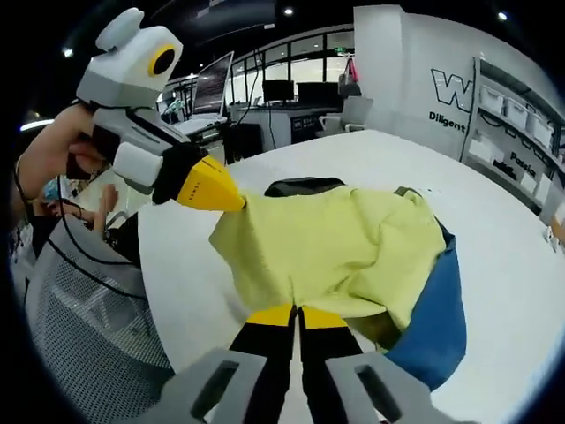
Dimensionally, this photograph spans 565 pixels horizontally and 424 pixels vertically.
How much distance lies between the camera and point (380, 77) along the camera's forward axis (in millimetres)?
1681

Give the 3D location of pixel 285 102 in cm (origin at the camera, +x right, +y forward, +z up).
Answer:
(-12.3, 253.0, 187.7)

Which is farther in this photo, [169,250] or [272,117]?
[272,117]

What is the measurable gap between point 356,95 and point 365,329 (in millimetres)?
2651

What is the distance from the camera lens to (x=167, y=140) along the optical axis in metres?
0.110

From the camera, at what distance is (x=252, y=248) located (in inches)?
5.58

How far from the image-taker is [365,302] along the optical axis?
16.0 centimetres

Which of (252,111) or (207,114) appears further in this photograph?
(252,111)

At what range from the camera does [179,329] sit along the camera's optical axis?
160 mm

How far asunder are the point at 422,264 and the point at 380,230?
0.254ft

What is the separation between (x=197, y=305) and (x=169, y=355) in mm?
77

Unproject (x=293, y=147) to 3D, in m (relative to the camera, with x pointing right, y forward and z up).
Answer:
(0.001, 0.617, 0.256)

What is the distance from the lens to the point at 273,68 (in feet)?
11.300

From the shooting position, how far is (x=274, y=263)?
0.467ft

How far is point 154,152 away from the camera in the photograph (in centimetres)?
8.4

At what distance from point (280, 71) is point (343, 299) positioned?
4.865 meters

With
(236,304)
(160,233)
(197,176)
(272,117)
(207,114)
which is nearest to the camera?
(197,176)
